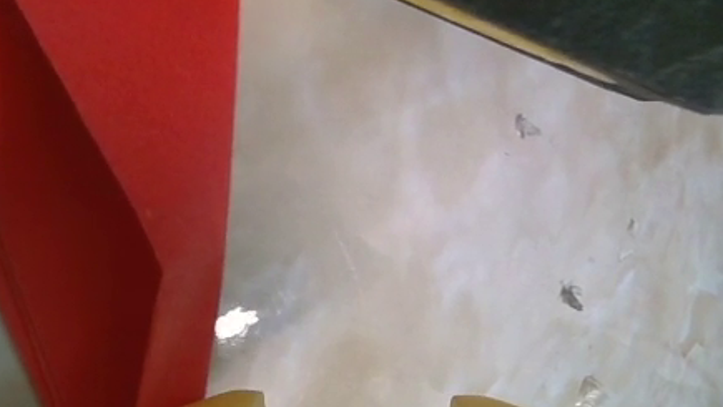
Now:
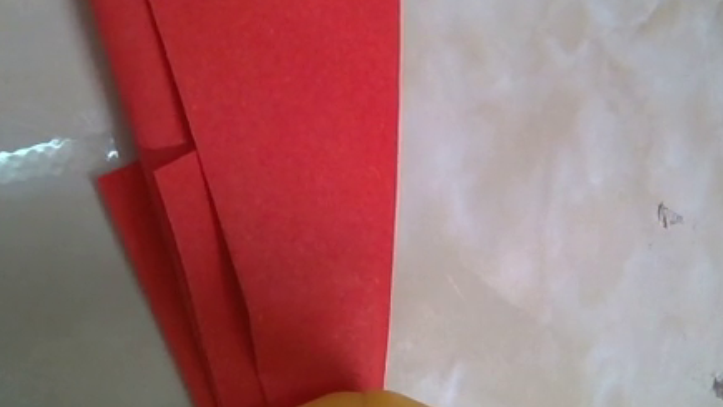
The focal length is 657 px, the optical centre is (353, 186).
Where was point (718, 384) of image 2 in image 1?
[566, 291]
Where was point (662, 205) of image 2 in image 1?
[520, 116]
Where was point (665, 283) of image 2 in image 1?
[520, 192]
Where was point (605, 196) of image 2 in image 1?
[464, 102]
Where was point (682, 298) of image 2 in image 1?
[536, 207]
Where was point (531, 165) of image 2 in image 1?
[386, 61]
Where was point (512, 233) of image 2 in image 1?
[364, 128]
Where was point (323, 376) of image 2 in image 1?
moved
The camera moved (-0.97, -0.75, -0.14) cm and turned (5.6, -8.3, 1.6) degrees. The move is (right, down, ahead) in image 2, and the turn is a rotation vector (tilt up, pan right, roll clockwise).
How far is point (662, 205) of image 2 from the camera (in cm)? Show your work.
Match in image 1: (520, 116)
Lens distortion: small
Corrected for the turn = (520, 116) rotated by (-5.6, 8.3, -1.6) degrees = (623, 173)
Shift in x = 623 - 662 = -39 px
Pixels from centre = 623 - 353 = 270 px
Depth = (focal length × move right - pixels from centre × move ahead) / shift = (657 × (-0.97) - 270 × (-0.14)) / (-39) = (-637.29 - (-37.8)) / (-39) = -599.49 / (-39) = 15.4 cm
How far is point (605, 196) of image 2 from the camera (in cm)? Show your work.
Match in image 1: (464, 102)
Lens distortion: small
Corrected for the turn = (464, 102) rotated by (-5.6, 8.3, -1.6) degrees = (562, 160)
Shift in x = 562 - 605 = -43 px
Pixels from centre = 562 - 353 = 209 px
Depth = (focal length × move right - pixels from centre × move ahead) / shift = (657 × (-0.97) - 209 × (-0.14)) / (-43) = (-637.29 - (-29.26)) / (-43) = -608.03 / (-43) = 14.1 cm
